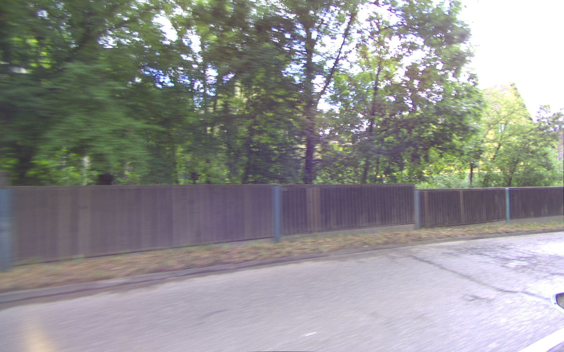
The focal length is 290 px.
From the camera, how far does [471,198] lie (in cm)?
848

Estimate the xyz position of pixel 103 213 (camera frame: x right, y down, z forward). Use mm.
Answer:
(-2691, 506, 4302)

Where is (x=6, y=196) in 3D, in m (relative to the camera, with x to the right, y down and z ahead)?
(-3.59, 0.23, 3.73)

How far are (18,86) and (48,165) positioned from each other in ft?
5.33

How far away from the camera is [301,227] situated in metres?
5.95

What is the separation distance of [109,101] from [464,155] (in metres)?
9.82

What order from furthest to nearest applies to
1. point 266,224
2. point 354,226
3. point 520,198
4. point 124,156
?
point 520,198
point 354,226
point 266,224
point 124,156

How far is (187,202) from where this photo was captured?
4.86 metres

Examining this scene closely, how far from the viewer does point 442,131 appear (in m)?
10.1

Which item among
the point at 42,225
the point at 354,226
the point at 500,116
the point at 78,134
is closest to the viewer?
the point at 42,225

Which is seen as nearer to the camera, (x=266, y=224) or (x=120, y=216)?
(x=120, y=216)

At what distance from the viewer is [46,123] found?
5178mm

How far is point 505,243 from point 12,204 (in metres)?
9.42

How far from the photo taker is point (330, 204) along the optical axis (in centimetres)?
633

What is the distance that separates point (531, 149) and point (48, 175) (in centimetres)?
1933

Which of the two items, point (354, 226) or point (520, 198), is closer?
point (354, 226)

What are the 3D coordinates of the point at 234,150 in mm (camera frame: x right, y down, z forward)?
(-1280, -680, 7491)

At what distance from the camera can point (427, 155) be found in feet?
35.3

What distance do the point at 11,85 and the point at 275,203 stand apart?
4727mm

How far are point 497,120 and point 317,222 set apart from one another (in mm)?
11388

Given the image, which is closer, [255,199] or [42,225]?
[42,225]

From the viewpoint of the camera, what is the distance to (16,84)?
5.00 meters

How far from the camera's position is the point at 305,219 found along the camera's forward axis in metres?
6.04
